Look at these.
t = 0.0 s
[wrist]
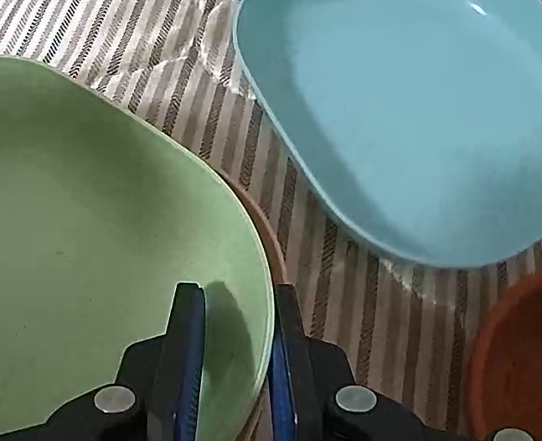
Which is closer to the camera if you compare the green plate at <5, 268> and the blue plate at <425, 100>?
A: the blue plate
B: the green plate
B
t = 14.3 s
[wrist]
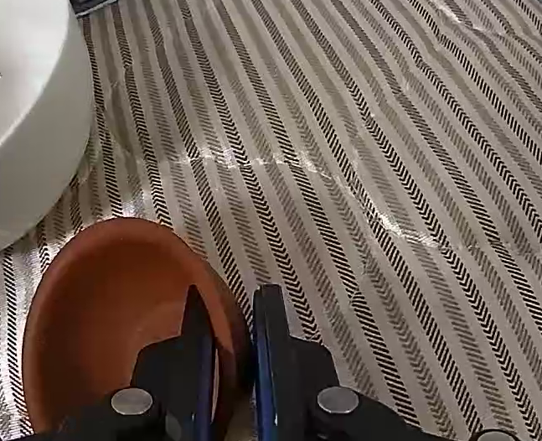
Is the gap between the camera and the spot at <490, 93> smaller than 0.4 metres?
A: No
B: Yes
B
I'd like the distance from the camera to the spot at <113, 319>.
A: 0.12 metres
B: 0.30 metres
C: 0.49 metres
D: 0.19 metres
A
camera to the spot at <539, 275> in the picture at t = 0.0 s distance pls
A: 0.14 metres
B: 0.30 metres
A
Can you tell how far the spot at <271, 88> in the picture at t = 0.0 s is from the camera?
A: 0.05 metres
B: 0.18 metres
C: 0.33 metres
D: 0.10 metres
B
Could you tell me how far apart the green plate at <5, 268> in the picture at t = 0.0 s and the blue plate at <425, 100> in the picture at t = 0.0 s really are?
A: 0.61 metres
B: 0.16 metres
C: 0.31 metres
B
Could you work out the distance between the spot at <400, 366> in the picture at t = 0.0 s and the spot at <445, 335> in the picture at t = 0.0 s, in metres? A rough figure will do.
0.02 metres
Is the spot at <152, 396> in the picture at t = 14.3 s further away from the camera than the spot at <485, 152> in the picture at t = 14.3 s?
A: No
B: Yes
A
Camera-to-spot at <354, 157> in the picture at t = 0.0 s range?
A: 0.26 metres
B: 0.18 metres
B
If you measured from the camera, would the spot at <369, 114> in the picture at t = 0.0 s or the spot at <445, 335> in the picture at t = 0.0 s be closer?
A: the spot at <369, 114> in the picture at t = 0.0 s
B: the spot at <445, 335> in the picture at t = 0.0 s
B
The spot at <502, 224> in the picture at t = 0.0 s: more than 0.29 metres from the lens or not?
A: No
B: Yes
A
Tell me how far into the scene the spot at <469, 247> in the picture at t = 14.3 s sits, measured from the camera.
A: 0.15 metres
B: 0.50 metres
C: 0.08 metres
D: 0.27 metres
A
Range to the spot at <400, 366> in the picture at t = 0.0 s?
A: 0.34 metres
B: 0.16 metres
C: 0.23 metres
B
